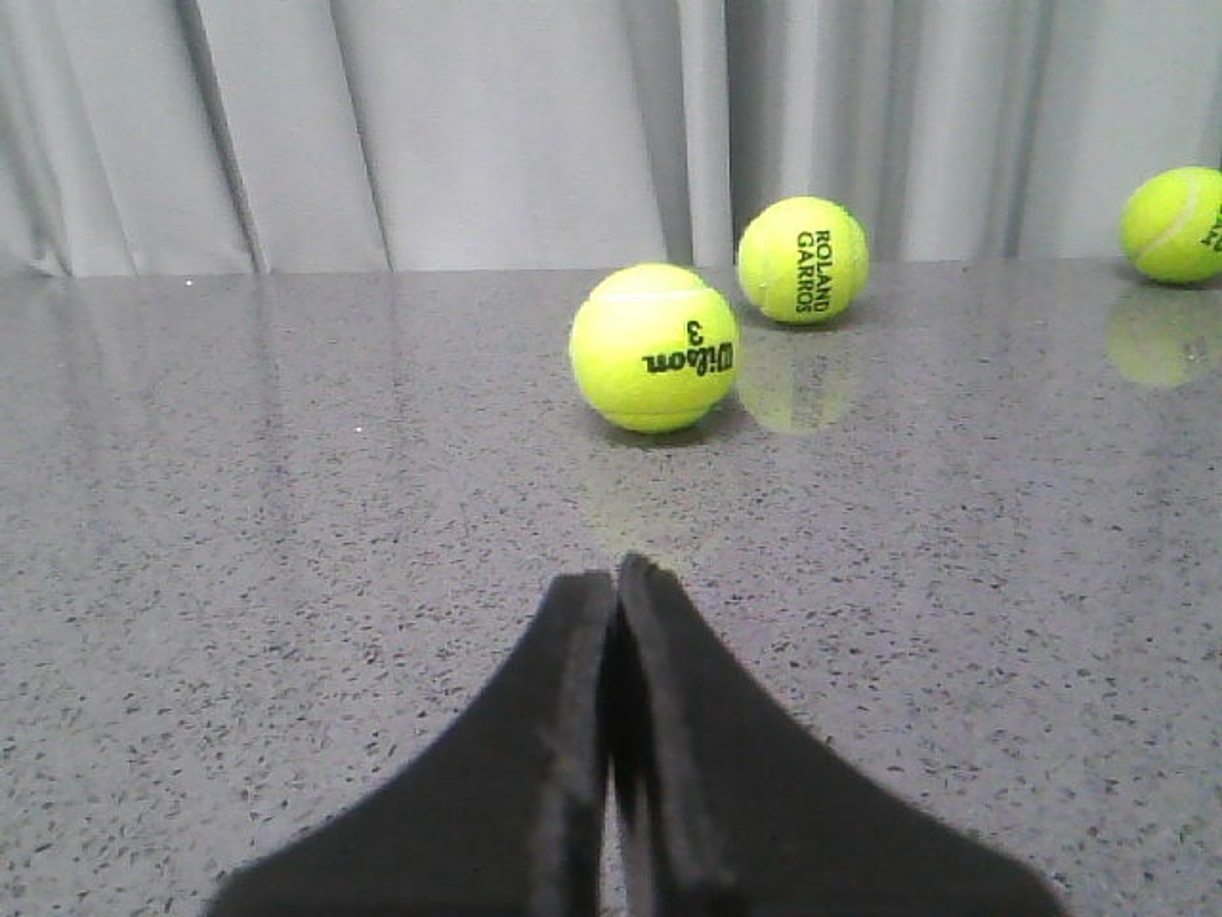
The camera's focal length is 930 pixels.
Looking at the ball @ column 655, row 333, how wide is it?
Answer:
About 6.5 cm.
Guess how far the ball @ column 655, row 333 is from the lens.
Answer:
About 34.7 cm.
